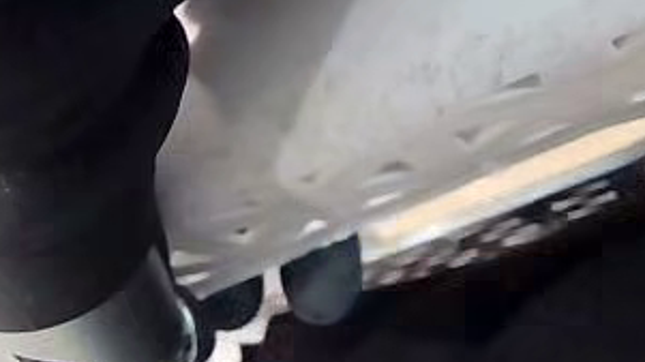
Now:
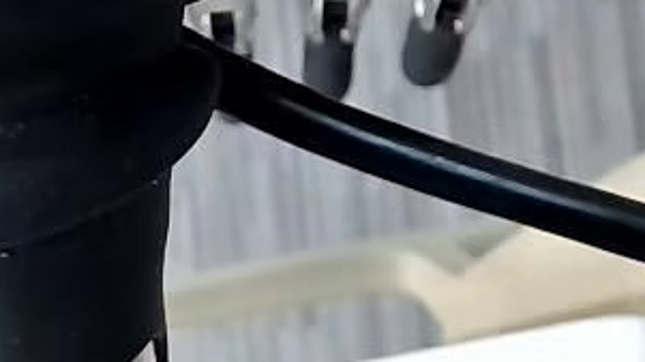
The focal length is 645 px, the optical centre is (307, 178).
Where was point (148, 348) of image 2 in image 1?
on the gripper
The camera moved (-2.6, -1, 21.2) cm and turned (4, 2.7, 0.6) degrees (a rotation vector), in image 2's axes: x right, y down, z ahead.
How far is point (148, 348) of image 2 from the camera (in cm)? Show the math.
In image 1: it moves with the camera, so can't triangulate
Depth by eye ≈ 7.1 cm
